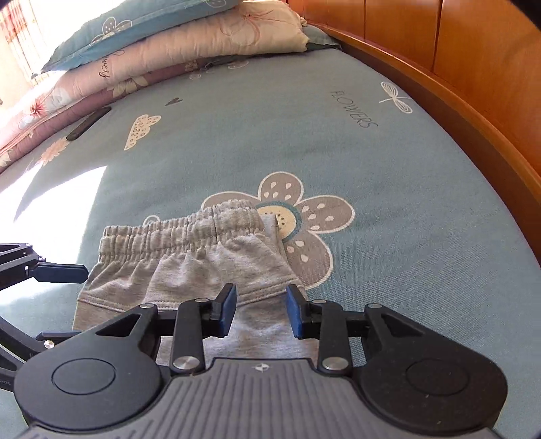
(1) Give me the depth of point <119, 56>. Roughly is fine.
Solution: 51 centimeters
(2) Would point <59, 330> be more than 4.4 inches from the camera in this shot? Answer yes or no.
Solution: yes
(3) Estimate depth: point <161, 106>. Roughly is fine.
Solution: 48 centimeters
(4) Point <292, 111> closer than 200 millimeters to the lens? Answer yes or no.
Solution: no
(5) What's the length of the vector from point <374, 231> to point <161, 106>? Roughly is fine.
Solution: 51 centimeters
